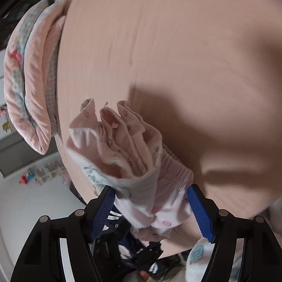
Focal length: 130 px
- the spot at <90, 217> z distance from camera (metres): 0.068
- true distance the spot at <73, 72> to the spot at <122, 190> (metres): 0.362
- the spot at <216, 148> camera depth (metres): 0.106
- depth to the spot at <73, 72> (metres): 0.309
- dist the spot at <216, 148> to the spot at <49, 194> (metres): 2.503
